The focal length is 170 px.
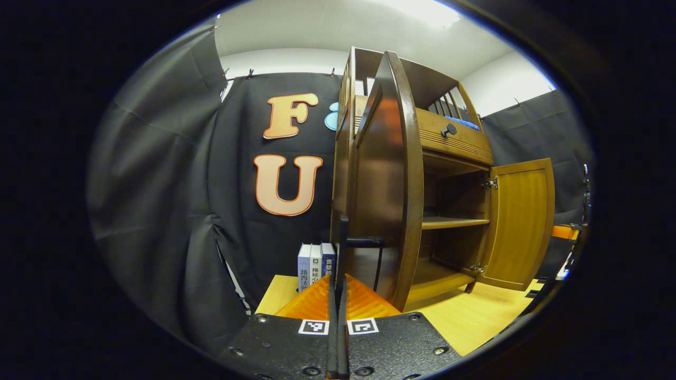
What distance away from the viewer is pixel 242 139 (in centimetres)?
73.0

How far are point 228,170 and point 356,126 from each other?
0.670m

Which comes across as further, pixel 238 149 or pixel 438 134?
pixel 238 149

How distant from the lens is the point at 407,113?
0.416ft

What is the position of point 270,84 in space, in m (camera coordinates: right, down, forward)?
(-0.399, -0.737, 0.752)

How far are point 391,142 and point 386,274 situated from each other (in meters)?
0.144

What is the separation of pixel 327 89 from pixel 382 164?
2.864ft

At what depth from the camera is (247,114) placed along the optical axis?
0.728 metres

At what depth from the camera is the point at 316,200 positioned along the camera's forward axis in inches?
29.56

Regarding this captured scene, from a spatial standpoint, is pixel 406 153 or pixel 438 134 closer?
pixel 406 153

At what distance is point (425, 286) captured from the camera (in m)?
0.470

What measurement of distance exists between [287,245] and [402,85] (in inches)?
32.22

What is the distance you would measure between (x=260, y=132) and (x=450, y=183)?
3.179 ft

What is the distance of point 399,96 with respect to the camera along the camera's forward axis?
0.129 meters

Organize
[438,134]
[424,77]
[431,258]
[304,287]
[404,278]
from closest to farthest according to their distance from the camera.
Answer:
[404,278] → [438,134] → [304,287] → [424,77] → [431,258]

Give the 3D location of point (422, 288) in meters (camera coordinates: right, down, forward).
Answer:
(0.309, 0.394, 0.462)

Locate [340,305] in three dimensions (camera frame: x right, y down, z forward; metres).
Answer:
(0.002, 0.079, 0.083)

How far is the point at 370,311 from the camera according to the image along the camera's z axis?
2.99 inches

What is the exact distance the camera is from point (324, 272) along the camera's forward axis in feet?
1.444

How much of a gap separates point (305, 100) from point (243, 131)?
376 mm

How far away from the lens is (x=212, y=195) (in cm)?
65.3

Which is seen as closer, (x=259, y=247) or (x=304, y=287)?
(x=304, y=287)

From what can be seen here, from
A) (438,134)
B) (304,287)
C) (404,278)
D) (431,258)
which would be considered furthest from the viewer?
(431,258)
